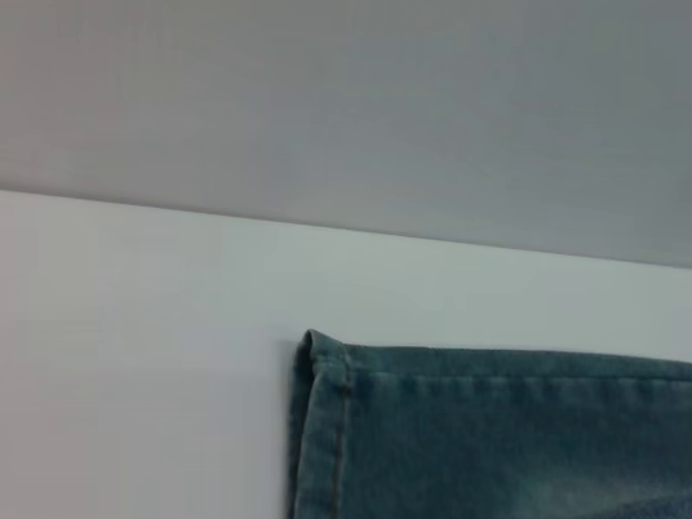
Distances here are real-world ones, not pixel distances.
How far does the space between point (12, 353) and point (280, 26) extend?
16.6cm

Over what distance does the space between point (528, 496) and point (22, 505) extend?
187 millimetres

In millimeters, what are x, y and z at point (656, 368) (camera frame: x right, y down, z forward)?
(149, 52, 383)

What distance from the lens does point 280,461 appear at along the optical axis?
11.83 inches

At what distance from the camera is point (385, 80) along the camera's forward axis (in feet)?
1.122

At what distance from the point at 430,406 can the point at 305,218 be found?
11.9 cm

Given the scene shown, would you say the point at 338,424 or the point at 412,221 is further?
the point at 412,221

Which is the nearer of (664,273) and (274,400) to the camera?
(274,400)

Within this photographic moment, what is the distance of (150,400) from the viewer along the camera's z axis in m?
0.305

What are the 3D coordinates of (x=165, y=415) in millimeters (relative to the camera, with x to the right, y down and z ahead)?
(-69, 60, 302)

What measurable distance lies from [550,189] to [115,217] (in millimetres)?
215

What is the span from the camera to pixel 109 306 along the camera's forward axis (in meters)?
0.331

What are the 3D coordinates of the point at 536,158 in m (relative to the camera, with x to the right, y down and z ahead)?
(0.093, -0.050, 0.385)

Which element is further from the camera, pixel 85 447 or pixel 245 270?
pixel 245 270

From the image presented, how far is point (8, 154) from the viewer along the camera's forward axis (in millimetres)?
349

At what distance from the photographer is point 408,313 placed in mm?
376

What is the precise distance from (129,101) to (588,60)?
0.199 m

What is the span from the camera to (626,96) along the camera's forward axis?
1.192ft

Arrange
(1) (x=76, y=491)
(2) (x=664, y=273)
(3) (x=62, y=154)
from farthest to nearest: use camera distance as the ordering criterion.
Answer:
(2) (x=664, y=273), (3) (x=62, y=154), (1) (x=76, y=491)

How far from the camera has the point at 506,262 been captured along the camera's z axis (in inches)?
16.70

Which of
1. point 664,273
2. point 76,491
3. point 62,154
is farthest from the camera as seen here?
point 664,273

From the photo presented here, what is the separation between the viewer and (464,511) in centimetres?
30.2

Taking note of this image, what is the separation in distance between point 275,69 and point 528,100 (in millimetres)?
116
